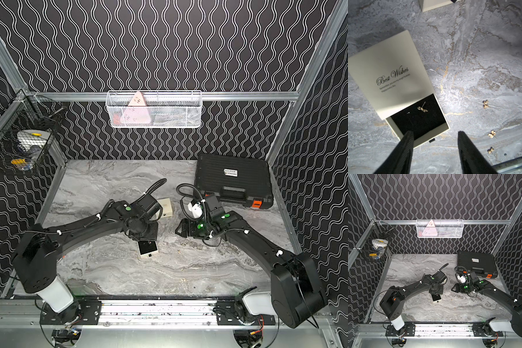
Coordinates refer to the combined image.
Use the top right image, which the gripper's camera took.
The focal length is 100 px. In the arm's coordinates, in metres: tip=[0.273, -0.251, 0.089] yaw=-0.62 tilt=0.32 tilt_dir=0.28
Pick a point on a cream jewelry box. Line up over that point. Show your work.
Cream jewelry box: at (389, 71)
Where the gripper would land: (428, 107)
Offset right in the picture ~ -0.048 m
Offset up in the picture ~ 0.057 m
Picture right, in the arm's axes = (cos(yaw), sin(yaw)) = (cos(-0.62), sin(-0.62)) = (0.814, -0.581)
Picture up, in the arm's axes = (-sin(yaw), cos(yaw)) = (0.581, 0.814)
Move = offset right * picture right + offset up * picture up = -0.048 * (0.814, -0.581) + 0.057 * (0.581, 0.814) = (-0.006, 0.074) m
Goal = tip + move = (0.273, -0.251) + (-0.006, 0.074) = (0.267, -0.177) m
Distance to move = sqrt((-0.006)**2 + 0.074**2) = 0.074 m
Lined up before the move (within 0.02 m)? 0.074 >= 0.02, so no
